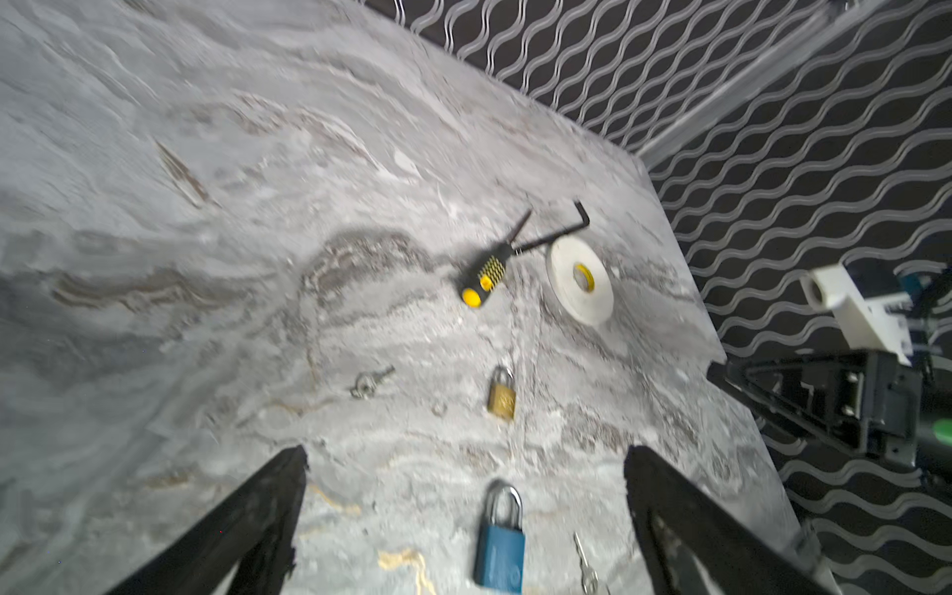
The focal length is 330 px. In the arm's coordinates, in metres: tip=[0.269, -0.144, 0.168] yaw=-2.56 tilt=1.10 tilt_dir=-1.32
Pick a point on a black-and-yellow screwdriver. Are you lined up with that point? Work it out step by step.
Black-and-yellow screwdriver: at (481, 279)
Going straight down, the gripper lands at: (325, 483)
Error right in the image ≈ 0.102 m
Error up in the image ≈ 0.155 m
Image right, in the arm's axes = (cos(yaw), sin(yaw)) = (cos(-2.56), sin(-2.56)) = (-0.836, -0.549)
Image up, in the arm's axes = (-sin(yaw), cos(yaw)) = (0.549, -0.836)
Move = error right * image right + error up * image up = 0.102 * (-0.836, -0.549) + 0.155 * (0.549, -0.836) = (0.000, -0.186) m
Goal = tip + move = (0.269, -0.144) + (0.000, -0.186) = (0.269, -0.330) m
Distance to move = sqrt(0.000^2 + (-0.186)^2) = 0.186 m
Lined up (within 0.02 m)? 0.186 >= 0.02, so no
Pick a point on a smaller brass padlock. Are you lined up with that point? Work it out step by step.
Smaller brass padlock: at (500, 407)
Going straight down, the gripper lands at: (325, 483)
Error right in the image ≈ 0.136 m
Error up in the image ≈ 0.054 m
Image right, in the arm's axes = (cos(yaw), sin(yaw)) = (cos(-2.56), sin(-2.56)) = (-0.836, -0.549)
Image up, in the arm's axes = (-sin(yaw), cos(yaw)) = (0.549, -0.836)
Move = error right * image right + error up * image up = 0.136 * (-0.836, -0.549) + 0.054 * (0.549, -0.836) = (-0.084, -0.120) m
Goal = tip + move = (0.269, -0.144) + (-0.084, -0.120) = (0.185, -0.264) m
Distance to move = sqrt((-0.084)^2 + (-0.120)^2) = 0.146 m
Lined up (within 0.02 m)? 0.146 >= 0.02, so no
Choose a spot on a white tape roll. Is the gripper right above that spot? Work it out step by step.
White tape roll: at (580, 281)
Going straight down, the gripper lands at: (325, 483)
Error right in the image ≈ 0.284 m
Error up in the image ≈ 0.221 m
Image right, in the arm's axes = (cos(yaw), sin(yaw)) = (cos(-2.56), sin(-2.56)) = (-0.836, -0.549)
Image up, in the arm's axes = (-sin(yaw), cos(yaw)) = (0.549, -0.836)
Move = error right * image right + error up * image up = 0.284 * (-0.836, -0.549) + 0.221 * (0.549, -0.836) = (-0.116, -0.341) m
Goal = tip + move = (0.269, -0.144) + (-0.116, -0.341) = (0.153, -0.485) m
Distance to move = sqrt((-0.116)^2 + (-0.341)^2) = 0.360 m
Lined up (within 0.02 m)? 0.360 >= 0.02, so no
